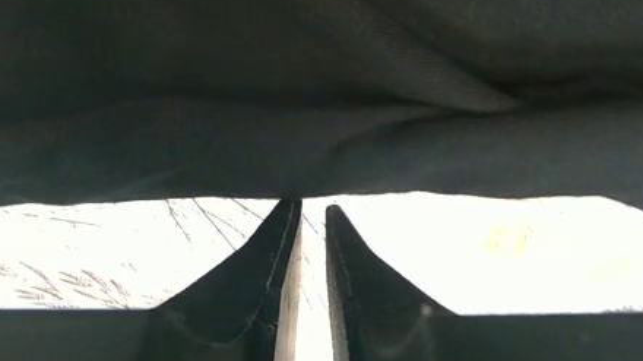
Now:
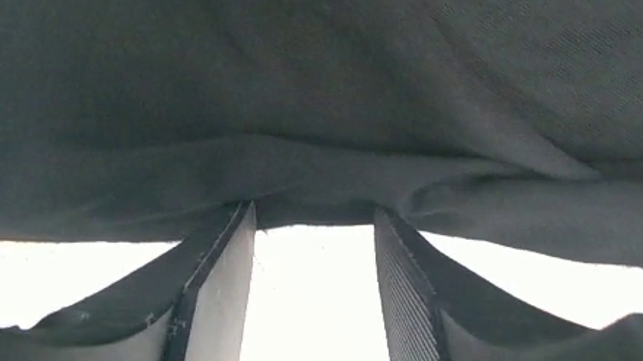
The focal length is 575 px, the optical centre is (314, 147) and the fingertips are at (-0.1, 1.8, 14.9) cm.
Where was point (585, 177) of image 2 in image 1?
[508, 109]
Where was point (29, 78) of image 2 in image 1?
out of view
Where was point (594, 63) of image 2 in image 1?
out of view
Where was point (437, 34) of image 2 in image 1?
out of view
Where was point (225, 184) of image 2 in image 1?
[135, 151]
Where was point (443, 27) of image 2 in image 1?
out of view
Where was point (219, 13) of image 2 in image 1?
out of view
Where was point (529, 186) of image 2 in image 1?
[452, 126]
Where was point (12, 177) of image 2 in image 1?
out of view
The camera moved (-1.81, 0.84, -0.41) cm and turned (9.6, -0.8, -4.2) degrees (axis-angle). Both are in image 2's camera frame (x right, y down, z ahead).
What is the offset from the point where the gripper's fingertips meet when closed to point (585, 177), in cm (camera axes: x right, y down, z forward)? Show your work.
Same point in image 1: (508, 109)
Lens distortion: small
Corrected for the turn = (508, 109) rotated by (-9.6, 0.8, 4.2) degrees = (517, 220)
Disparity in x = 517 - 585 = -68 px
Pixels from centre = 517 - 314 = 203 px
Depth = (focal length * move right - pixels from centre * move ahead) / disparity = (575 * (-1.81) - 203 * (-0.41)) / (-68) = (-1040.75 - (-83.23)) / (-68) = -957.52 / (-68) = 14.1 cm
Right of the camera = (x - centre x) * depth / focal length = (585 - 314) * 14.1 / 575 = 6.6 cm
Down from the camera = (y - centre y) * depth / focal length = (177 - 147) * 14.1 / 575 = 0.7 cm
From the fingertips = (right, down, depth) - fingertips = (6.6, 0.7, 14.1) - (-0.1, 1.8, 14.9) = (6.7, -1.1, -0.8) cm
Would the fingertips close on that exact spot? no
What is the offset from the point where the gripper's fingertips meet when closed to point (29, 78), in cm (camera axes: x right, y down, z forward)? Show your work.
Same point in image 1: out of view, so can't triangulate
Depth by eye: about 13.9 cm
Right of the camera = (x - centre x) * depth / focal length = (29 - 314) * 13.9 / 575 = -6.9 cm
Down from the camera = (y - centre y) * depth / focal length = (78 - 147) * 13.9 / 575 = -1.7 cm
From the fingertips = (right, down, depth) - fingertips = (-6.9, -1.7, 13.9) - (-0.1, 1.8, 14.9) = (-6.8, -3.5, -1.0) cm
Would the fingertips close on that exact spot? no
